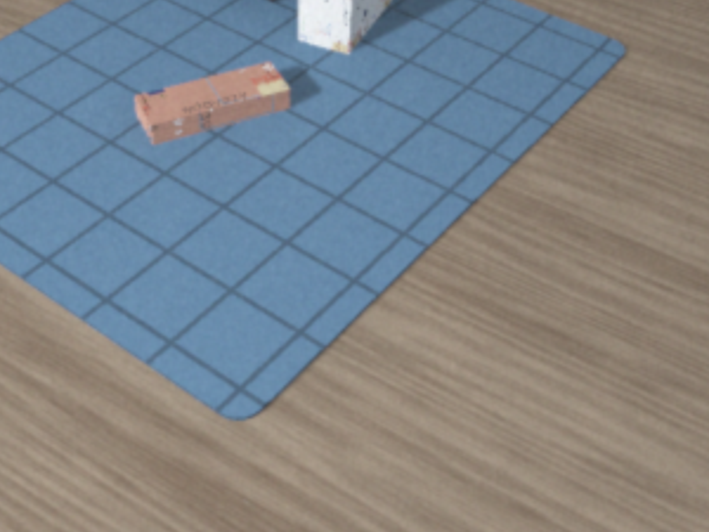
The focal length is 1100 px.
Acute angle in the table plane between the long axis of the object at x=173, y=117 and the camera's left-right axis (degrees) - 26 deg
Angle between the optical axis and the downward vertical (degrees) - 44 deg
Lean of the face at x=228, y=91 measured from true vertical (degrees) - 89 deg
